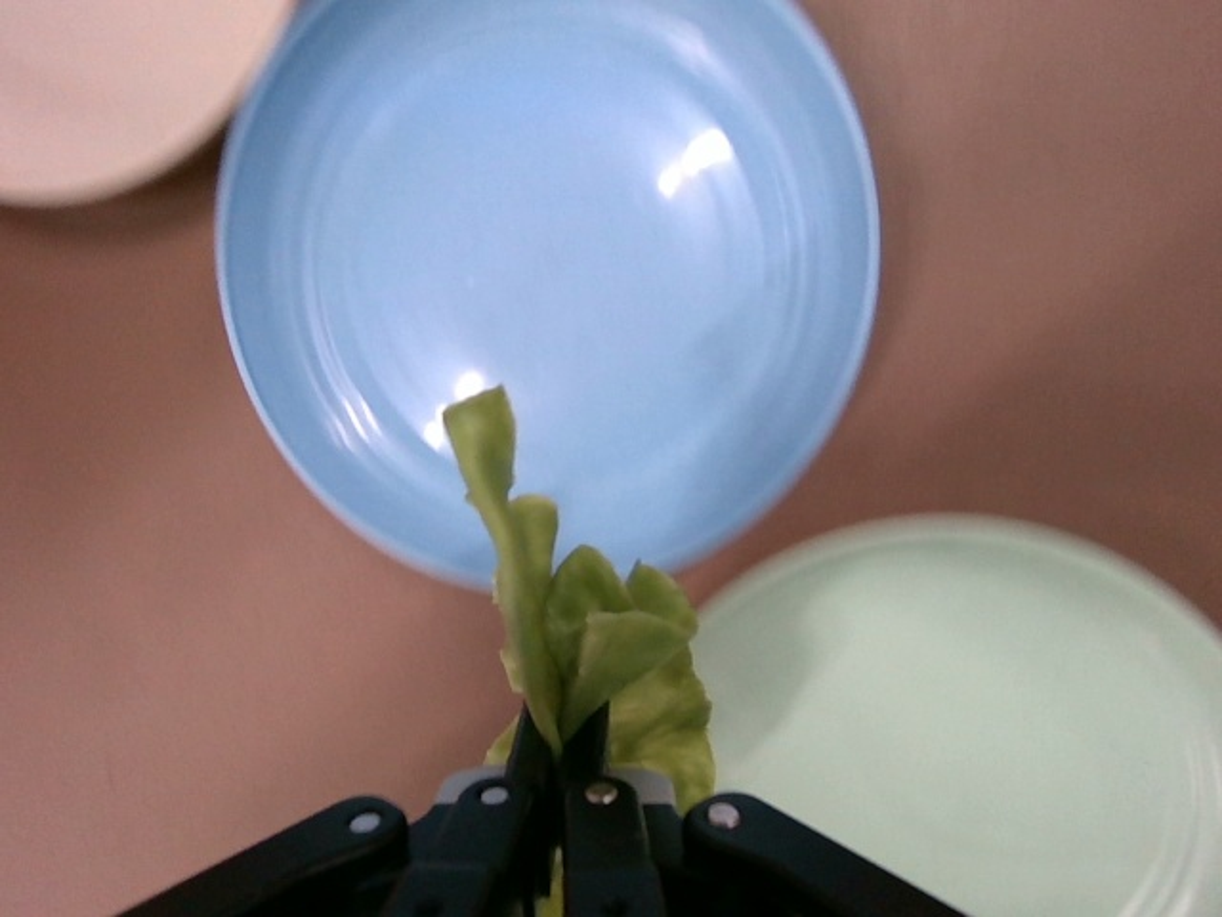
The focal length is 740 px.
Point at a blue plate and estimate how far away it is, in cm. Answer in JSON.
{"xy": [556, 266], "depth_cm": 23.7}
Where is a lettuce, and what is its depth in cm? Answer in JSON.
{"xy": [571, 640], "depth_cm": 14.9}
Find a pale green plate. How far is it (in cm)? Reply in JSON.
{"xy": [976, 707], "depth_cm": 23.6}
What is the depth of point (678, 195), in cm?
22.8
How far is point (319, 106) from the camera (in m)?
0.228
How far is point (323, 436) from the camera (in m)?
0.239
